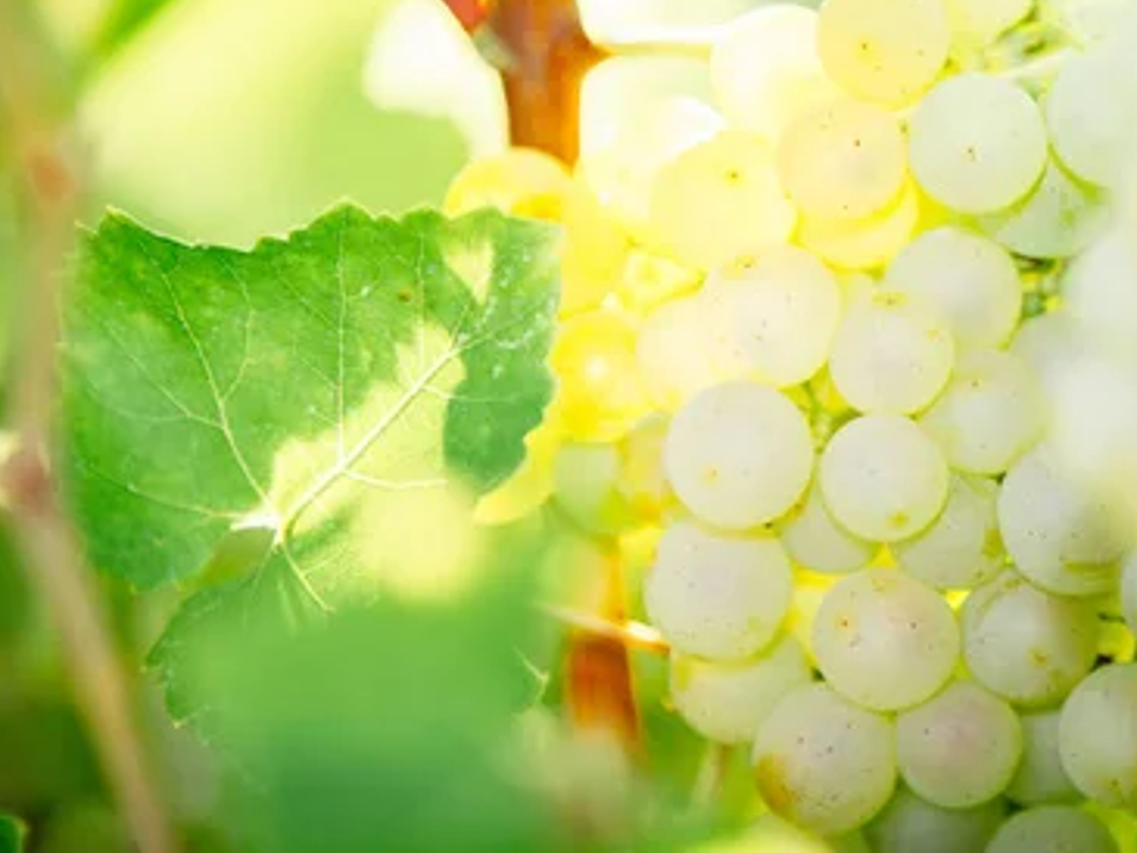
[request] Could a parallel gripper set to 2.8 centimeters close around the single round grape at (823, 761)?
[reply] Yes.
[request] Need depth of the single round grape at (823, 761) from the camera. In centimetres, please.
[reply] 29.3 centimeters.
